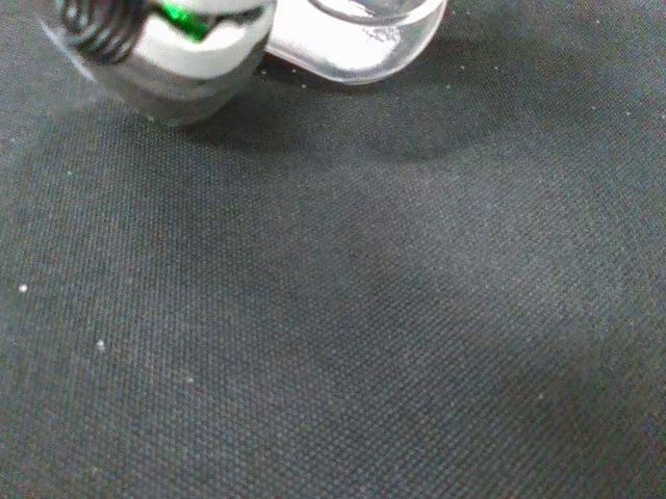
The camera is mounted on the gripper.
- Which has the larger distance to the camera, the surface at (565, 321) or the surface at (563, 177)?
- the surface at (563, 177)
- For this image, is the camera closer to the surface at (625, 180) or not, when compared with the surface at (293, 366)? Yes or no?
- no
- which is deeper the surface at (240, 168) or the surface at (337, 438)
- the surface at (240, 168)
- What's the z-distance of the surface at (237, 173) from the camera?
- 10.9 cm
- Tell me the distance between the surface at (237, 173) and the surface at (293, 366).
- 4.0 cm
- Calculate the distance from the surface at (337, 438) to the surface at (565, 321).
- 3.7 cm
